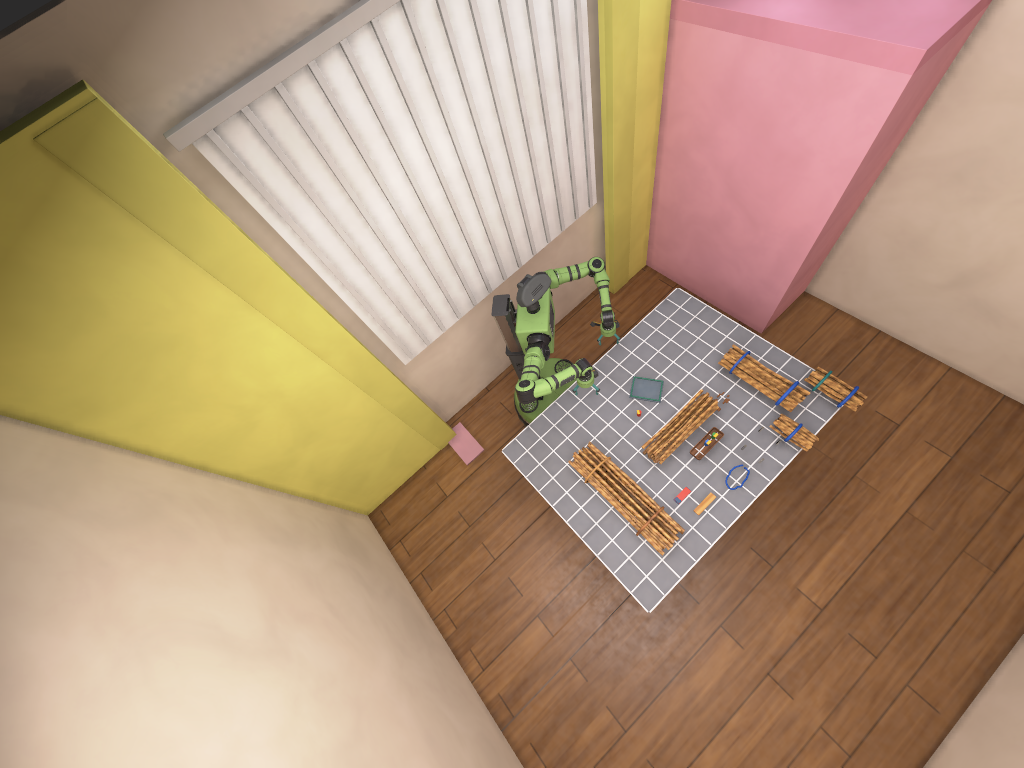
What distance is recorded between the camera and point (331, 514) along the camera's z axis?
8.275 ft

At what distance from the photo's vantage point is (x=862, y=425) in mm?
2520

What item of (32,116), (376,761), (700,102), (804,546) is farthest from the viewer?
(804,546)

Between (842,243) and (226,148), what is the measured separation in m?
3.22

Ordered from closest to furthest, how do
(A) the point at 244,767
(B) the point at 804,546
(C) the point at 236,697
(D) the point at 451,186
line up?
(A) the point at 244,767 → (C) the point at 236,697 → (D) the point at 451,186 → (B) the point at 804,546

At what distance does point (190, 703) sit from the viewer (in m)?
1.05

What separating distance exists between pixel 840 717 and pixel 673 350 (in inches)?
77.75

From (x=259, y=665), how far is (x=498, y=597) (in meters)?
1.52

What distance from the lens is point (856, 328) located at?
9.144ft

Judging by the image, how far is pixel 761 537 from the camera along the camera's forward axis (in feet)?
7.82

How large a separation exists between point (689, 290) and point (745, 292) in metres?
0.50

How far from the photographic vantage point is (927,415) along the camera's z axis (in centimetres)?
246.4

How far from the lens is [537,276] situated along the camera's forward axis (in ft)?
5.92

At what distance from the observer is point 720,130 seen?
2.11 metres

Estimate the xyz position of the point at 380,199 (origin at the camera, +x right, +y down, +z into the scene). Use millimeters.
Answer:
(-526, -738, 1618)

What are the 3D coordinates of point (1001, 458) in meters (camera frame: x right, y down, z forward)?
(2.771, 0.422, 2.289)

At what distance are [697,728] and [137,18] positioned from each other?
3462 mm

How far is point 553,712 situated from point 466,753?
0.60 meters

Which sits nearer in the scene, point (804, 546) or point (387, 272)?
point (387, 272)

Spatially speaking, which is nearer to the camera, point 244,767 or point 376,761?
point 244,767

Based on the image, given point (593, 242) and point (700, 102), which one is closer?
point (700, 102)

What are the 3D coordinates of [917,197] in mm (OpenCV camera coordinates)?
(2088, -960, 2082)

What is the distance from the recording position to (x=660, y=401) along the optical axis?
2097mm
